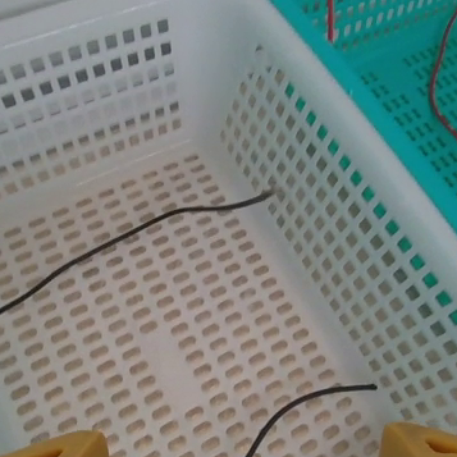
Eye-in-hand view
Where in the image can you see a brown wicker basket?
no brown wicker basket in this image
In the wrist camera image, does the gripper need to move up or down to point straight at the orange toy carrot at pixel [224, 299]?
no orange toy carrot in this image
